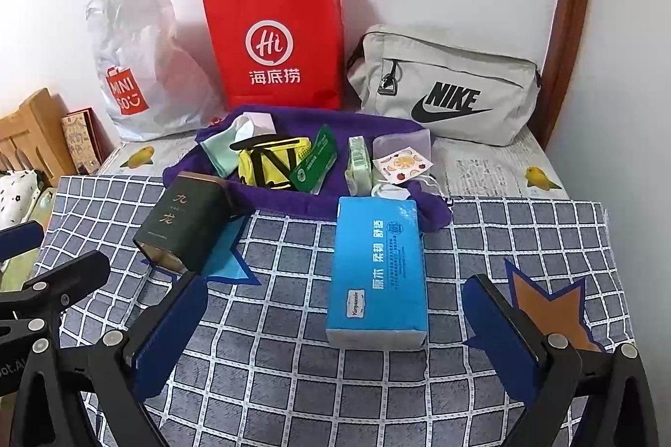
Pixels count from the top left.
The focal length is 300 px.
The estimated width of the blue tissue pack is 8.7 centimeters.
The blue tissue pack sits 26.4 centimeters from the camera.
